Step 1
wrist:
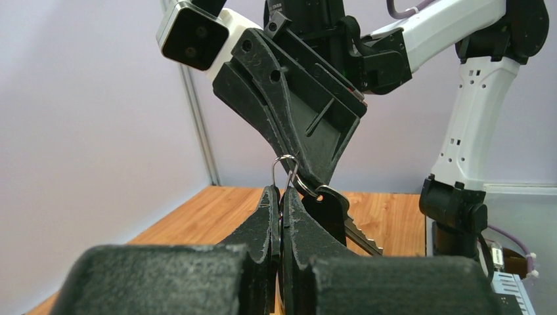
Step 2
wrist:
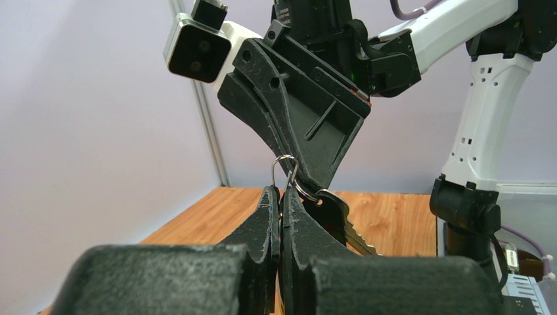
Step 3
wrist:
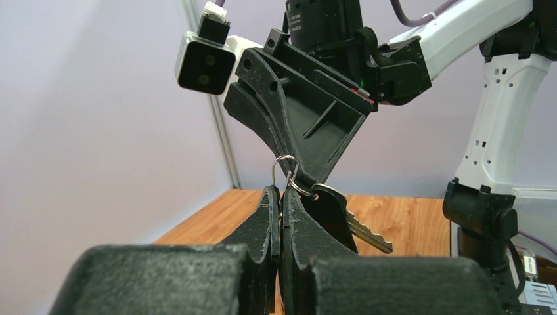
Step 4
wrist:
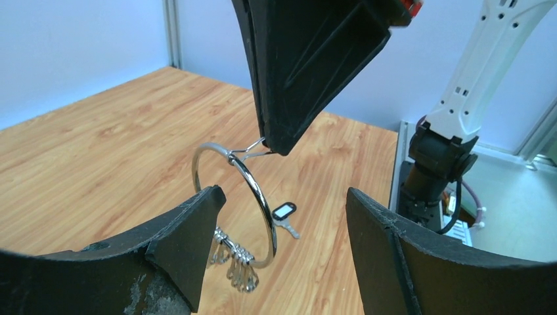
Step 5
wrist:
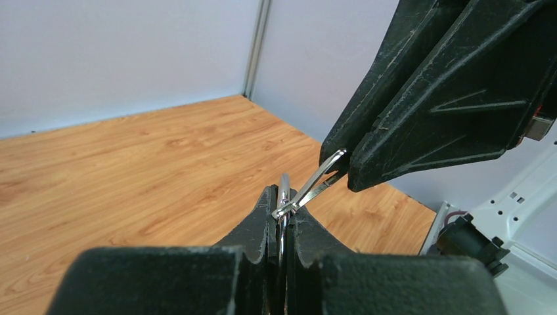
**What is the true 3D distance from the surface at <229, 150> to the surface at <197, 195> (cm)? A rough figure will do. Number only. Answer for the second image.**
20

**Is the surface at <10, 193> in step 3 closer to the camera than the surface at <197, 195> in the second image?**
Yes

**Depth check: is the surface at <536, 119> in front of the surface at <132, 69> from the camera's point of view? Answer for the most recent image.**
Yes

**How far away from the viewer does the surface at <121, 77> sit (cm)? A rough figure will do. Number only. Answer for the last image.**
66

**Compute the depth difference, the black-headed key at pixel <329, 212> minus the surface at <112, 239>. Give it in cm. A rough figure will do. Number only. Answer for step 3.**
-56

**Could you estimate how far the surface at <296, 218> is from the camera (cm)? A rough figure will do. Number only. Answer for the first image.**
10

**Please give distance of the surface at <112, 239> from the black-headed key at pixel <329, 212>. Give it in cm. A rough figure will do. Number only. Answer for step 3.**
74

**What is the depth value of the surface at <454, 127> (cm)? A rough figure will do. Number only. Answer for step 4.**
40

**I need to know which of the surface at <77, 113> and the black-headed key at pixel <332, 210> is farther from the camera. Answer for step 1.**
surface at <77, 113>

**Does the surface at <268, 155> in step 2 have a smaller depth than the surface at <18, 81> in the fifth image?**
No

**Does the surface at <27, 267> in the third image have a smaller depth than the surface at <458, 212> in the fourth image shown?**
No

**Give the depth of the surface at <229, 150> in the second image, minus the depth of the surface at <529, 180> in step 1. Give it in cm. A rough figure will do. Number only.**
36

